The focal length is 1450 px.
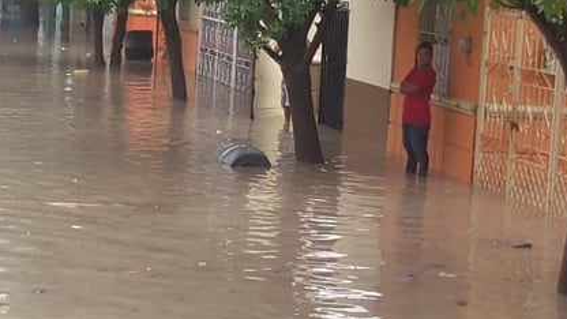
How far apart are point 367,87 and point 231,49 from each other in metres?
9.39

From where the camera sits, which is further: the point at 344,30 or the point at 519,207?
the point at 344,30

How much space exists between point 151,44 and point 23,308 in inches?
1044

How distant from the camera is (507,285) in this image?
1117 cm

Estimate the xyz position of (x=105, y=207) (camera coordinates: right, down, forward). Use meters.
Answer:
(-1.69, 0.46, 13.91)

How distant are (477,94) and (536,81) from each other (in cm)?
120

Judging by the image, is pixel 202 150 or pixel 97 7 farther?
pixel 97 7

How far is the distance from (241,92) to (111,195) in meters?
13.3

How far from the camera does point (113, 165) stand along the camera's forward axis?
17.0m

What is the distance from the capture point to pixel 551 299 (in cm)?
1061

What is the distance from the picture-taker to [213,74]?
3056cm

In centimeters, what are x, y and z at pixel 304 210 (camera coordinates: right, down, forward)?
(21, 51, 1444)

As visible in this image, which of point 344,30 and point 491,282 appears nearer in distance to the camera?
point 491,282

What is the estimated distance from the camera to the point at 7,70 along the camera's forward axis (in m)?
30.5

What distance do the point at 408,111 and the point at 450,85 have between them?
0.86 m

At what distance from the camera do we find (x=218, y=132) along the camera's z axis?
21.0m

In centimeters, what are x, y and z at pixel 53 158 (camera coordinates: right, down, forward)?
(-272, -1, 1731)

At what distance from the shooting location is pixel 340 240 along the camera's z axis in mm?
12896

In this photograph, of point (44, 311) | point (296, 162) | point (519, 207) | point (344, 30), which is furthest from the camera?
point (344, 30)

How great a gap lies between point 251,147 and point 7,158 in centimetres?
288

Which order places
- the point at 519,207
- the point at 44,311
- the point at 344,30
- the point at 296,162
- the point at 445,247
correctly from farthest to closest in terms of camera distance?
the point at 344,30 > the point at 296,162 > the point at 519,207 > the point at 445,247 > the point at 44,311

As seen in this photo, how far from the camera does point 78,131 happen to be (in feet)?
66.4

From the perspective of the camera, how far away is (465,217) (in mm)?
14416
